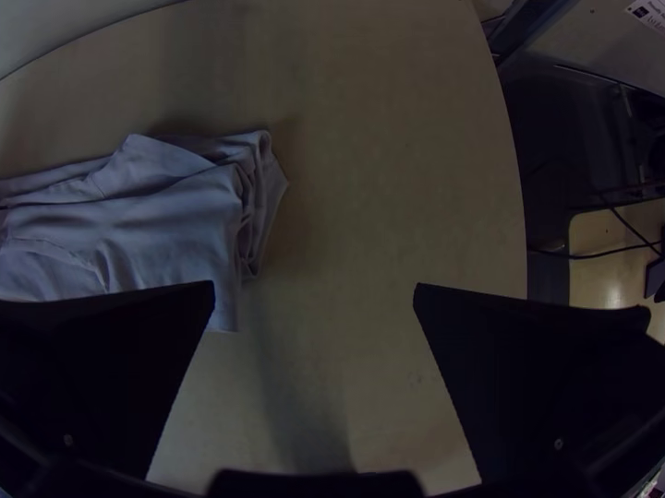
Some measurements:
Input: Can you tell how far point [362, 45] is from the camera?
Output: Estimated at 311 millimeters.
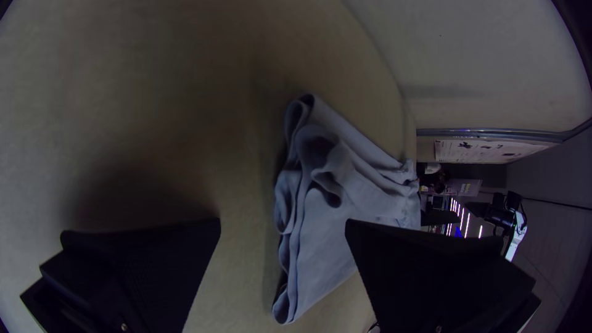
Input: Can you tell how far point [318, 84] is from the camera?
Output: Estimated at 191 millimeters.
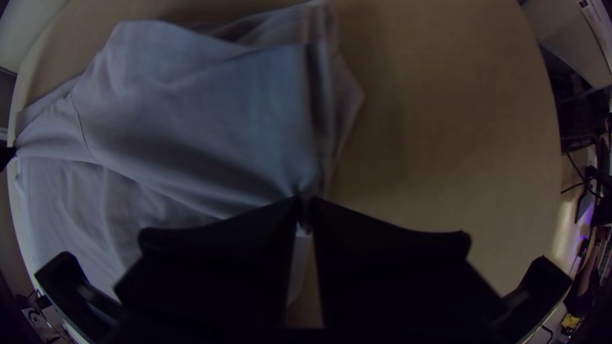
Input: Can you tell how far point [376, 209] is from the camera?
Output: Estimated at 118 millimeters.
